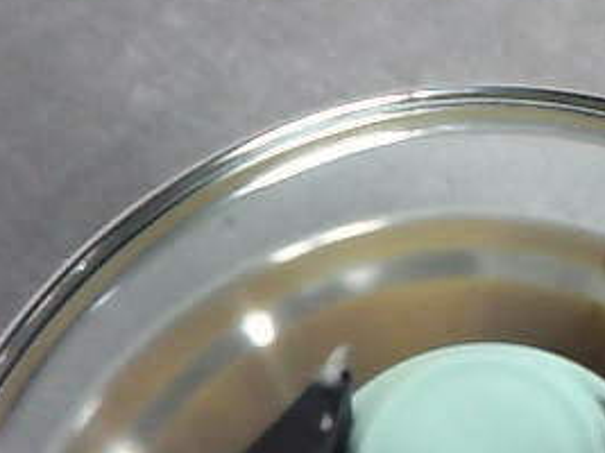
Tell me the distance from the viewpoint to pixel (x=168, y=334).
~6.8 inches.
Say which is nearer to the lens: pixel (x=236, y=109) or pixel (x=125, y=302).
Pixel (x=125, y=302).
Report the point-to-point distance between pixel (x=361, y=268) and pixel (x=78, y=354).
~1.8 inches.
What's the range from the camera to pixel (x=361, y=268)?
~6.9 inches.
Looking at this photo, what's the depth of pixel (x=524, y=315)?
~6.9 inches.
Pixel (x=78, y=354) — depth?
~6.8 inches.
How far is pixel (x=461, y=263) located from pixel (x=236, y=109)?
~9.8 inches.
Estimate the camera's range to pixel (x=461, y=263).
~7.0 inches.
